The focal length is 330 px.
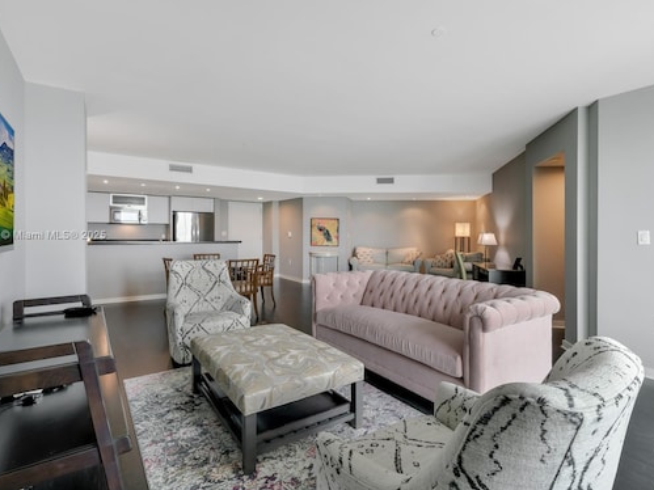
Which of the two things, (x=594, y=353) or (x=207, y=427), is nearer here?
(x=594, y=353)

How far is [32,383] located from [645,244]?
4.22 m

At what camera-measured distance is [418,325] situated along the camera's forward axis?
109 inches

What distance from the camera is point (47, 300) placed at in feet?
7.75

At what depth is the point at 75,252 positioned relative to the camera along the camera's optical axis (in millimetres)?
3005

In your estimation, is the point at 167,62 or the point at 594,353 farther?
the point at 167,62

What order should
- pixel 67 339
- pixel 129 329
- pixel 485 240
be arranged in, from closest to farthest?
pixel 67 339
pixel 129 329
pixel 485 240

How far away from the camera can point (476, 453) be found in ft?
2.13

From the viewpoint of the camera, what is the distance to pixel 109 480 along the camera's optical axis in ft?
4.46

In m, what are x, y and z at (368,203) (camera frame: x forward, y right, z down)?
(9.35, 1.24, -1.18)

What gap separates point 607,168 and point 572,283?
3.97ft

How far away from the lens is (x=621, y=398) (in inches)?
26.5

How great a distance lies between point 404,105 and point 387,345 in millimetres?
2328

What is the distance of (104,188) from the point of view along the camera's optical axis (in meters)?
6.95

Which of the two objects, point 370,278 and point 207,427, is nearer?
point 207,427

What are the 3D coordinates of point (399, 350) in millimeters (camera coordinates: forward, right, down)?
(2613, 582, 826)

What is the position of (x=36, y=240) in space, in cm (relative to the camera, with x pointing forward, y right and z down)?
(286, -226, -4)

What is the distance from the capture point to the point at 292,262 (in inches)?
358

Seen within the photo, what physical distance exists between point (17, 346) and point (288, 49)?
220 cm

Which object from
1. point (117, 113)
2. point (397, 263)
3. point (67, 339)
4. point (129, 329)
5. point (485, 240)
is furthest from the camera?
point (397, 263)

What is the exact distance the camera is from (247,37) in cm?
220

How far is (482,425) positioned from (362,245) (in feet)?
28.6

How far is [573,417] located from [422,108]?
331 cm
